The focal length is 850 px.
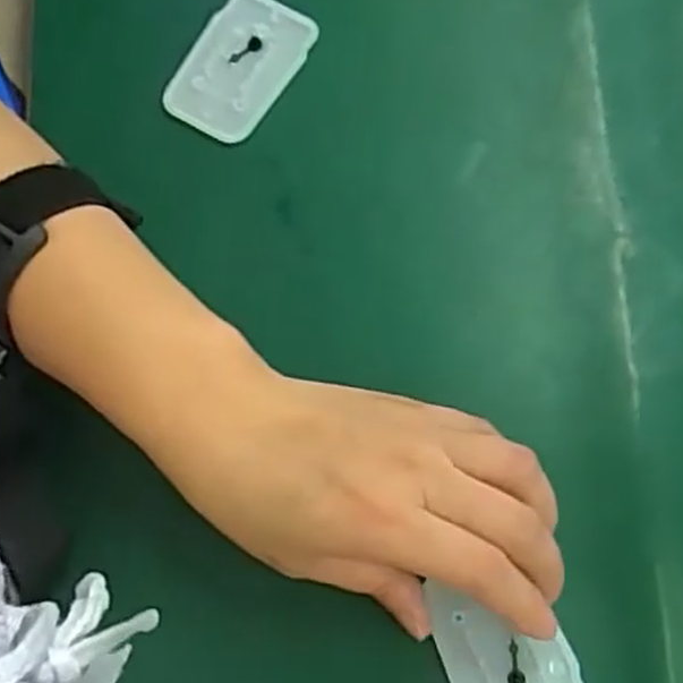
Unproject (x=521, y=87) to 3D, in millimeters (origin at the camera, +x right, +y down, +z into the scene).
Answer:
(77, -107, 368)

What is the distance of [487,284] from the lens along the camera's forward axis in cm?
35.2

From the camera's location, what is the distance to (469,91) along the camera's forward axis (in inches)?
14.76

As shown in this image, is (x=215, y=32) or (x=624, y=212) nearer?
(x=624, y=212)

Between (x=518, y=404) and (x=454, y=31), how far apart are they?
6.60 inches

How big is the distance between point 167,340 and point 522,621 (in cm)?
15.2

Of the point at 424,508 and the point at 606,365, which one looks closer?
the point at 424,508

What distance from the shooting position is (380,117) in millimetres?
377

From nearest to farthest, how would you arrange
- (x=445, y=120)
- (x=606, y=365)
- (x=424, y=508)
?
(x=424, y=508) → (x=606, y=365) → (x=445, y=120)

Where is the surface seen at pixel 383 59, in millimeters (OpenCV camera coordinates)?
(19, -122, 384)

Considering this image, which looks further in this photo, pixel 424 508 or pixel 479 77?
pixel 479 77

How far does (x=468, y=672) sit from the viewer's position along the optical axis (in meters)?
0.30

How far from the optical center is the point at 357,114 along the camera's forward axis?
1.241 ft

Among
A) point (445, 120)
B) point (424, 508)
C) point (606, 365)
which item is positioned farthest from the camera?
point (445, 120)

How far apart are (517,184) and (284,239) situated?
0.329ft

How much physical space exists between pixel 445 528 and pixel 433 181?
0.16 m

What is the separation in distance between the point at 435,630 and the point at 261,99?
234 millimetres

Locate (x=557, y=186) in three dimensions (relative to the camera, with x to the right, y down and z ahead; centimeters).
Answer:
(9.1, -6.5, 35.8)

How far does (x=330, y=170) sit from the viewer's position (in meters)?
0.37

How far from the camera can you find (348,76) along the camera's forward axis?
1.257 ft

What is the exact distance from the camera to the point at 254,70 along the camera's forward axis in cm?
38.5

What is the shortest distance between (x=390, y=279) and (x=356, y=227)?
27mm

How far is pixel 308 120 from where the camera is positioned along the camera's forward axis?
37.9 cm
